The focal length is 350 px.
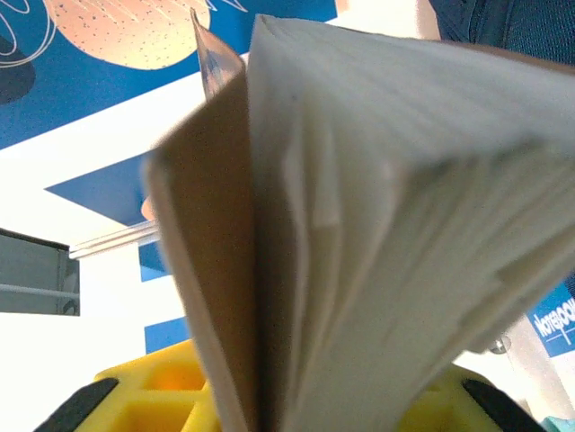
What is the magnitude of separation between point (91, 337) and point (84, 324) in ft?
0.133

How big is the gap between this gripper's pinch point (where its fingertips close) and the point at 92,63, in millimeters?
492

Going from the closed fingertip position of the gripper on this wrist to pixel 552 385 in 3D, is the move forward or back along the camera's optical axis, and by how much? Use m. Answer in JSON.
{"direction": "forward", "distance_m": 0.358}

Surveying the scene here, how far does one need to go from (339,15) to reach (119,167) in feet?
1.549

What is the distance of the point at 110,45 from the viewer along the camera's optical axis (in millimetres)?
432

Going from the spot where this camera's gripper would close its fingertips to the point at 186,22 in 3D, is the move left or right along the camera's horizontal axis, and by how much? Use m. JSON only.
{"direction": "left", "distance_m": 0.122}

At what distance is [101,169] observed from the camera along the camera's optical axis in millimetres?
662

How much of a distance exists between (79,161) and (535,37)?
66.6cm

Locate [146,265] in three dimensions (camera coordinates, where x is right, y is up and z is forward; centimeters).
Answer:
(-35.8, -12.8, 90.8)

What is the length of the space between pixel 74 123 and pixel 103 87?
3.76 inches

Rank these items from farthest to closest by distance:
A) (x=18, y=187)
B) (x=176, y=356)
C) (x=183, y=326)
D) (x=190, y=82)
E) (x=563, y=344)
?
(x=183, y=326) → (x=18, y=187) → (x=190, y=82) → (x=563, y=344) → (x=176, y=356)

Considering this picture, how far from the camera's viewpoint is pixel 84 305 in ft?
2.995

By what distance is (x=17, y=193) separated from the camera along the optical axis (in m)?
0.672

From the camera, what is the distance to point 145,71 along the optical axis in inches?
18.84

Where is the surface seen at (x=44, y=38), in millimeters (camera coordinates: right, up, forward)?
(-280, 206, 406)

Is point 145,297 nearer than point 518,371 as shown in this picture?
No

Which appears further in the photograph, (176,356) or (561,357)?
(561,357)

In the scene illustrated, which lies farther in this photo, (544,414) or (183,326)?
(183,326)

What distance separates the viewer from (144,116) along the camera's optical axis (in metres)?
0.556

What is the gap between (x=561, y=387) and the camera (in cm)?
42.6

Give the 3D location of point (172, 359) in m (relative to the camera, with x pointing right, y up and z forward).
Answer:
(-0.023, -0.030, 0.072)

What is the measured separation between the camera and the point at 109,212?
2.686ft

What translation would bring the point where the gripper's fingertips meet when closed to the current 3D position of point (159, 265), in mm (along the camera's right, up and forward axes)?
(-323, -91, 804)

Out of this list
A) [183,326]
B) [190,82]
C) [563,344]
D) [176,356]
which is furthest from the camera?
[183,326]

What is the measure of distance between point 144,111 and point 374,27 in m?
0.360

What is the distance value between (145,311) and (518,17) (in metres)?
0.891

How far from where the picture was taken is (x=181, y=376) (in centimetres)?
7.3
